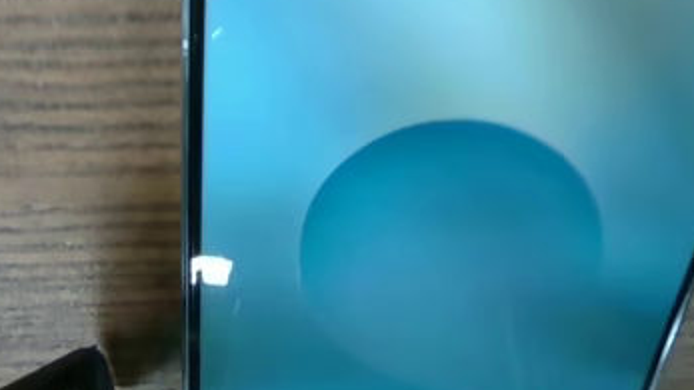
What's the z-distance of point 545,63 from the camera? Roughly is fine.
8 centimetres
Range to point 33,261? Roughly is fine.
10 centimetres
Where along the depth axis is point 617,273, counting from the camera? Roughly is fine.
9 centimetres
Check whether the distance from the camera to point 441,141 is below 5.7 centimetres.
No
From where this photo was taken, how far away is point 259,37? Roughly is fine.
8 centimetres
